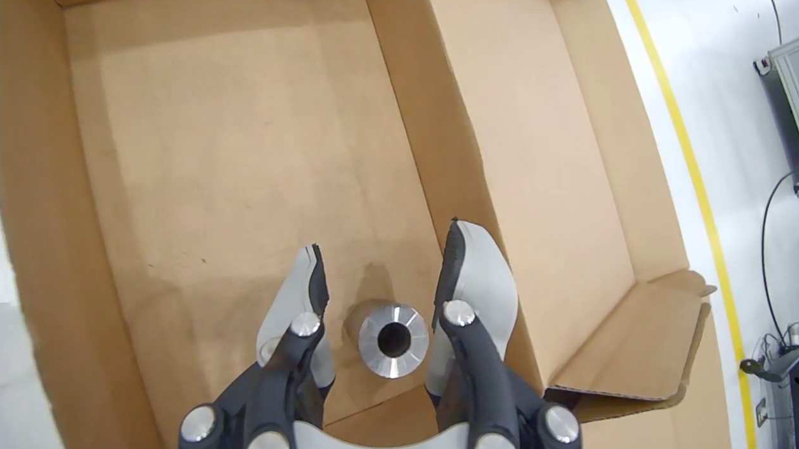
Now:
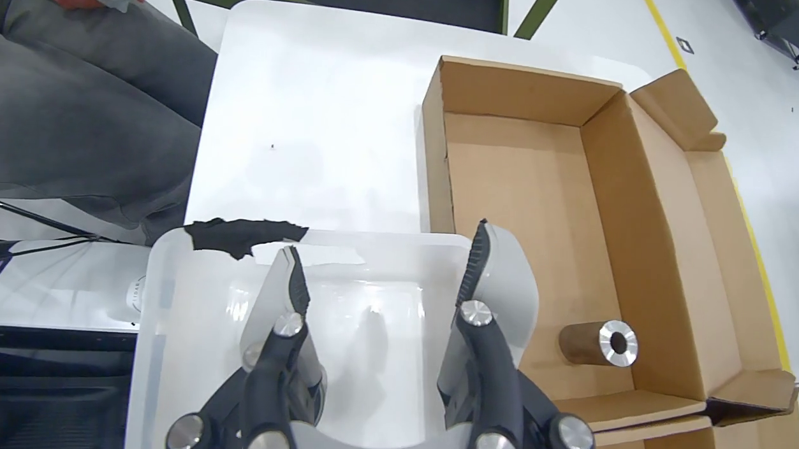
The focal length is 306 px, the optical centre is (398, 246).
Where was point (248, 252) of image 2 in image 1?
out of view
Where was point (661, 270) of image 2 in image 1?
[472, 196]
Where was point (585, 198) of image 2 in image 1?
[376, 94]
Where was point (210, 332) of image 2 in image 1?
out of view
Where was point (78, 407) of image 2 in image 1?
out of view
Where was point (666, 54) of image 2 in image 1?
out of view
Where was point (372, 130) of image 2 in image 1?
out of view
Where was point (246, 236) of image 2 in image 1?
out of view
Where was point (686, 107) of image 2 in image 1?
out of view
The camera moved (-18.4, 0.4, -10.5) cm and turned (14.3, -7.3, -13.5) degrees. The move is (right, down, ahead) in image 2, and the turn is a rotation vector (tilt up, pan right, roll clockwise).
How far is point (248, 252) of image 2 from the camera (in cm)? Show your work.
Same point in image 1: out of view, so can't triangulate
Depth ≈ 19.2 cm
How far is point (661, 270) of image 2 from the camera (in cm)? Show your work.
Same point in image 1: (472, 196)
Lens distortion: too large to triangulate
Depth ≈ 27.4 cm
